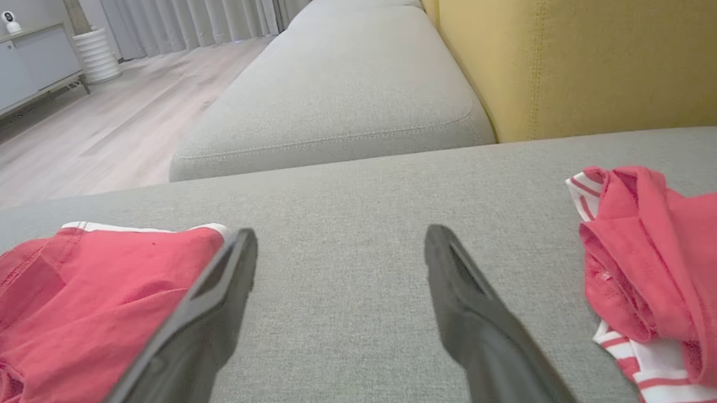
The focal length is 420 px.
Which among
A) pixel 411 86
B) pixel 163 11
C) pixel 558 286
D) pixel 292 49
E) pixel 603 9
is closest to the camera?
pixel 558 286

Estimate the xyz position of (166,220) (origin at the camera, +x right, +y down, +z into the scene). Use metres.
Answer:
(-0.203, 0.021, 0.429)

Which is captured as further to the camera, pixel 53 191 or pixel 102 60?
pixel 102 60

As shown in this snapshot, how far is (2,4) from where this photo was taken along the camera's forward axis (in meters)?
2.574

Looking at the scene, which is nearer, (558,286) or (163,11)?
(558,286)

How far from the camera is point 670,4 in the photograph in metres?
0.483

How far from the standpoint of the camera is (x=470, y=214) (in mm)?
352

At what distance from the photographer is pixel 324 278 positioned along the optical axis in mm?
310

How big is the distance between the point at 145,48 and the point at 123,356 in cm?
428.6

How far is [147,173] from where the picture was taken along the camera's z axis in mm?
1501

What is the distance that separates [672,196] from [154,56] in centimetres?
433.0

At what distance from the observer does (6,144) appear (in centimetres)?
215.2

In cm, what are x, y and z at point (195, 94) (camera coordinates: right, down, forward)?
(-94.1, -62.1, 236.1)

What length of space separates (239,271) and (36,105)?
3704mm

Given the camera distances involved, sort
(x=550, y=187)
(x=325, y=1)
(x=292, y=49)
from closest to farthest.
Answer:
(x=550, y=187) < (x=292, y=49) < (x=325, y=1)

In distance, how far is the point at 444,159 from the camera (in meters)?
0.458

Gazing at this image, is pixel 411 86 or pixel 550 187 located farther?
pixel 411 86

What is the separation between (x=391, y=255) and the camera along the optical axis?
0.320m

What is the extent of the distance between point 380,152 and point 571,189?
1.177 feet

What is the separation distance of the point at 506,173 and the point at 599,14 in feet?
0.828

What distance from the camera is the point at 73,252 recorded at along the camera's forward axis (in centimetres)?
29.5

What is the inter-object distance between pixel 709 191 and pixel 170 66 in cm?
354.9

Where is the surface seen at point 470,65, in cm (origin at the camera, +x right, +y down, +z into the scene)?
(22.8, -27.9, 86.9)
